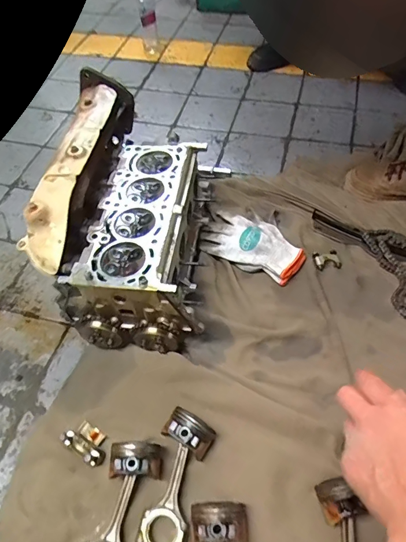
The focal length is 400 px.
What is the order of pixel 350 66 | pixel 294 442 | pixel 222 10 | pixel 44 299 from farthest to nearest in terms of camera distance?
pixel 222 10 → pixel 350 66 → pixel 44 299 → pixel 294 442

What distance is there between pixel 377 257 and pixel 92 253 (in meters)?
0.521

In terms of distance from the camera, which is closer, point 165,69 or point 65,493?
point 65,493

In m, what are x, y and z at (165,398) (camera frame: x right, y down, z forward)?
(-0.059, 0.197, 0.621)

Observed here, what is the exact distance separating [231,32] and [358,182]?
25.70 inches

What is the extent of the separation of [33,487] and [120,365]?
0.203m

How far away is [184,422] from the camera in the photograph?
552mm

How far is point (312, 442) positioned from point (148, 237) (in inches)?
15.13

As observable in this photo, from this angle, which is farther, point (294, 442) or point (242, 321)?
point (242, 321)

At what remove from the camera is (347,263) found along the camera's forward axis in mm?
765

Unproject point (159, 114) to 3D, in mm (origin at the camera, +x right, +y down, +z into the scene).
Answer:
(-110, -394, 1011)

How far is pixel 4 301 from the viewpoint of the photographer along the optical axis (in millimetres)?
736

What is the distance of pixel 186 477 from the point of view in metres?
0.554

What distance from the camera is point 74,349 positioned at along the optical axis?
2.249 ft

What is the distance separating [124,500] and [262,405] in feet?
0.777

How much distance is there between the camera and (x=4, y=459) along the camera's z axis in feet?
1.927

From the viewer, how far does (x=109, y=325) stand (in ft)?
2.058

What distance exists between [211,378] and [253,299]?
0.565 feet

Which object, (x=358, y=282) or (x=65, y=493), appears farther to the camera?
(x=358, y=282)

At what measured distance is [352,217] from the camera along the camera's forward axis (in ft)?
2.600

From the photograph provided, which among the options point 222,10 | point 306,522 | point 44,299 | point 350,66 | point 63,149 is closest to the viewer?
point 306,522

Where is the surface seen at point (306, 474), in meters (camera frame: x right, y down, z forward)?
(0.141, 0.276, 0.544)

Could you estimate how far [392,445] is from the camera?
0.327m
